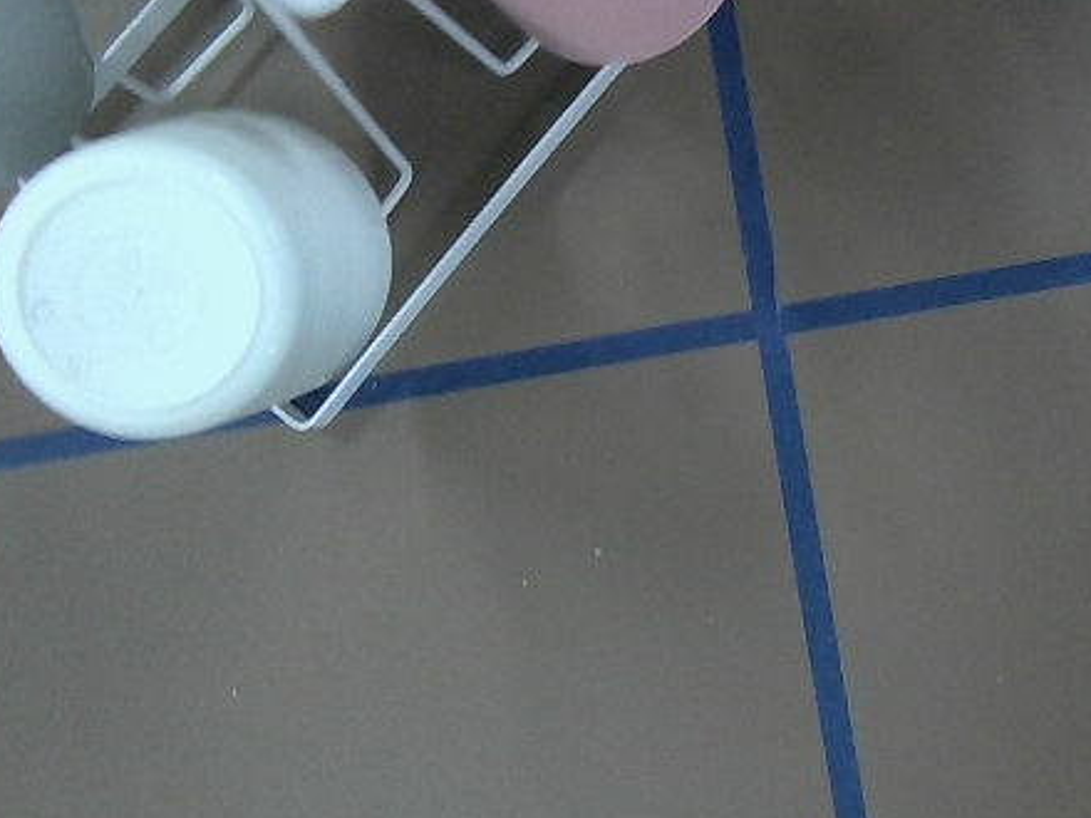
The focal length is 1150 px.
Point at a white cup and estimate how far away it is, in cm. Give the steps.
Position in the image: (187, 273)
Endpoints: (135, 130), (242, 415)
Apparent span = √((242 - 135)² + (415 - 130)²) = 304 px
Actual span ≈ 6.7 cm
Depth = focal length × actual span / apparent span = 1150 × 6.7 / 304 = 25.3 cm
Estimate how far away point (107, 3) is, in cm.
39.9
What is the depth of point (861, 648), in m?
0.376
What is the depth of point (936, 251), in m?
0.385
